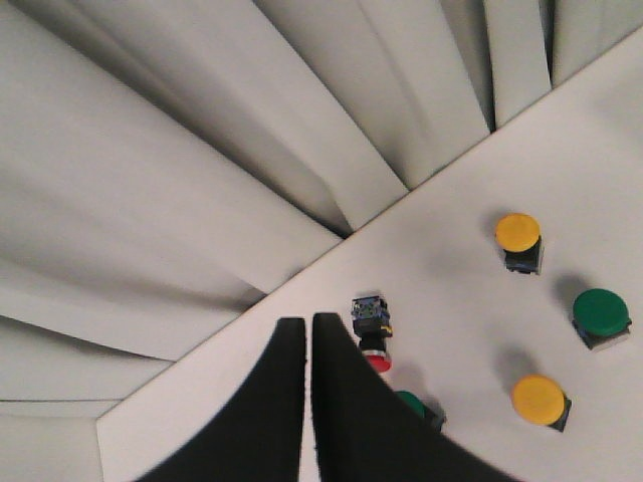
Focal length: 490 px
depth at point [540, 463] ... 0.442 meters.
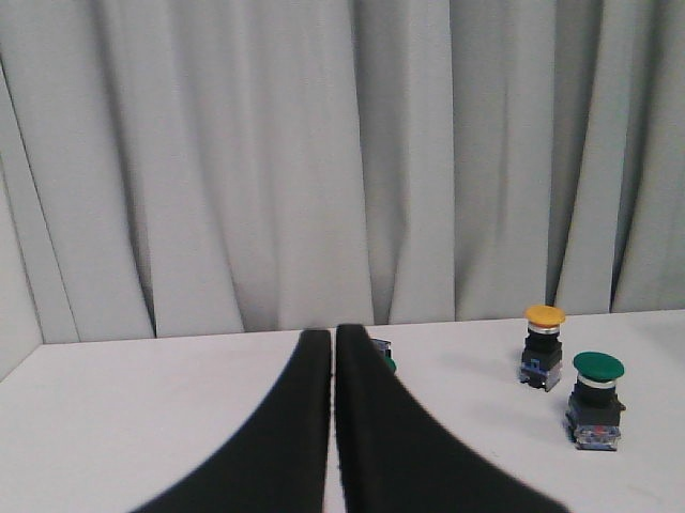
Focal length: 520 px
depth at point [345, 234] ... 0.639 meters.
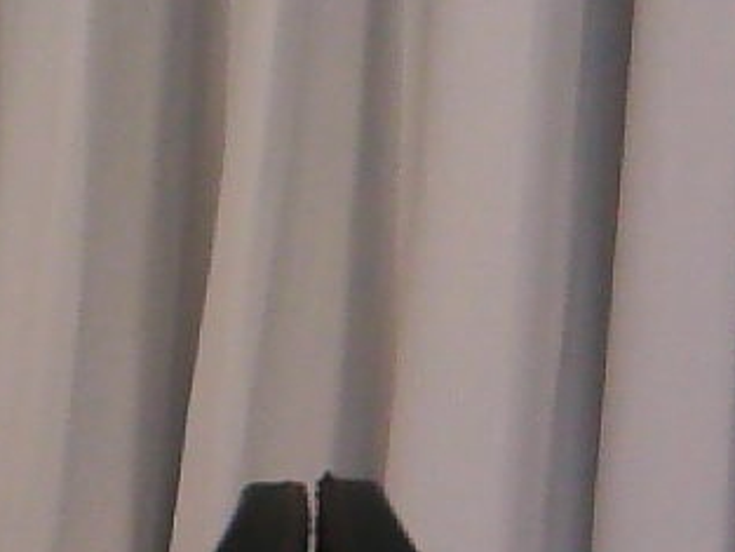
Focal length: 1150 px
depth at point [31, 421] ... 0.620 meters.
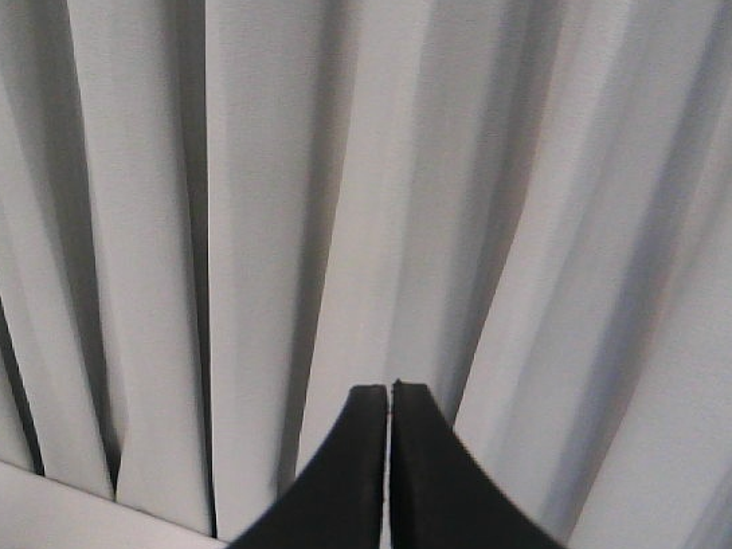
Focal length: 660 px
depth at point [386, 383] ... 0.505 meters.
